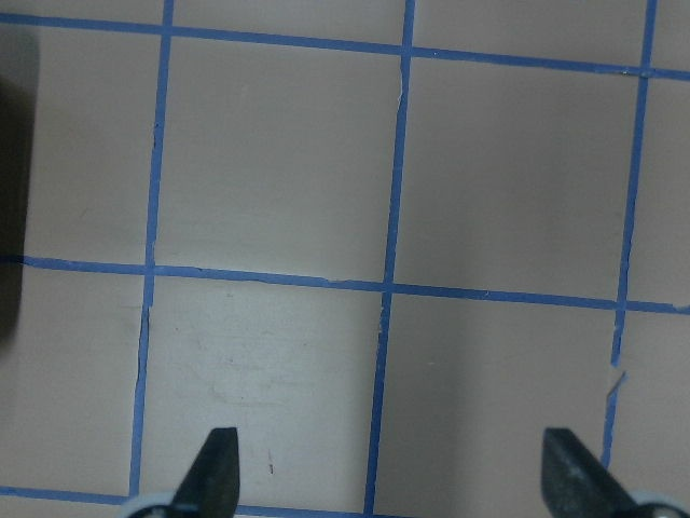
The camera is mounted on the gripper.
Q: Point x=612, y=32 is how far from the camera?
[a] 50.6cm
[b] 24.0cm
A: a
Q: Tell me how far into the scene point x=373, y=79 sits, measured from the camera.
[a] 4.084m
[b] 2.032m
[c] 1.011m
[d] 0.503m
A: d
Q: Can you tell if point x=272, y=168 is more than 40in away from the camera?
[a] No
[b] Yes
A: a
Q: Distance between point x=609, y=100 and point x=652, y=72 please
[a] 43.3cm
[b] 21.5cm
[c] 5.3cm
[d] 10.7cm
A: c
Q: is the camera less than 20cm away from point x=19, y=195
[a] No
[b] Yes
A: a
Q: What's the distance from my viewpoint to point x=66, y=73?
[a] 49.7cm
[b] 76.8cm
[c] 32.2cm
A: a
